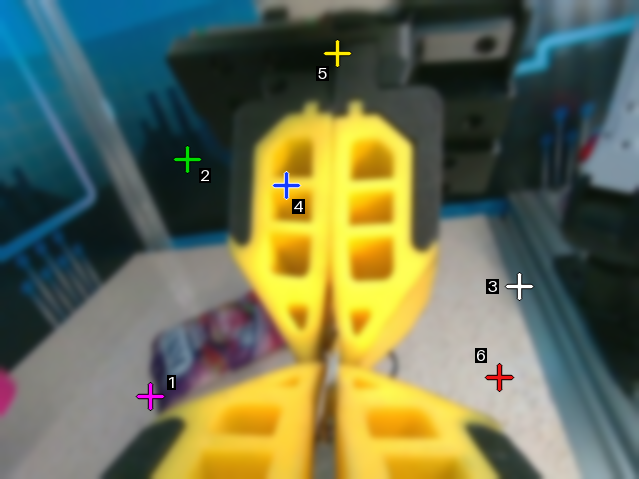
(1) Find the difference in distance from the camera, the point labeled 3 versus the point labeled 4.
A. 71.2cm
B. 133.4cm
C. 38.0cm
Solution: C
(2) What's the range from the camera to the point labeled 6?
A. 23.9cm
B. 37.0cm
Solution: B
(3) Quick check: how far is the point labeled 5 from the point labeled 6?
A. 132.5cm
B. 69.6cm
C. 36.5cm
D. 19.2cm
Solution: C
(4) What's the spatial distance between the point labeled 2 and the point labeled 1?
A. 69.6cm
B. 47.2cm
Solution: B
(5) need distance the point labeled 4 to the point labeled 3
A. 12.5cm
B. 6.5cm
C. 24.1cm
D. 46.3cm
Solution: D
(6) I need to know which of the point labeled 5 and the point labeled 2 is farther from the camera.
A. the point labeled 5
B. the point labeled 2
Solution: B
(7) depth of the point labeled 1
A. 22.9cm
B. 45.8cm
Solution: B
